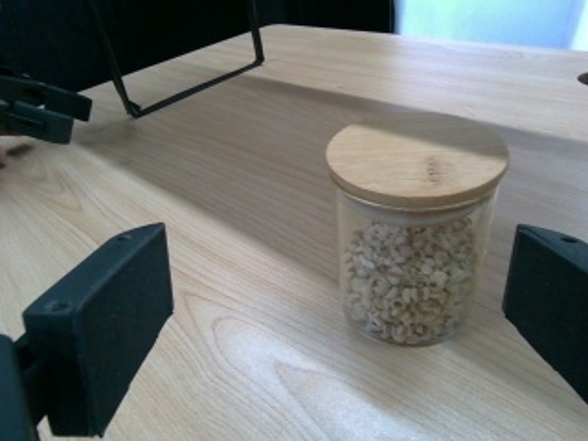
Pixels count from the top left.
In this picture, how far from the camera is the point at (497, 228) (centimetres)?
~23.2 cm
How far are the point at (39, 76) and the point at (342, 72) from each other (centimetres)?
~104.4 cm
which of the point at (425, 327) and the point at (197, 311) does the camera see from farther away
the point at (197, 311)
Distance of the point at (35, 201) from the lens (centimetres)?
~32.3 cm
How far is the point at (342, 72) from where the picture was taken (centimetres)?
~47.5 cm
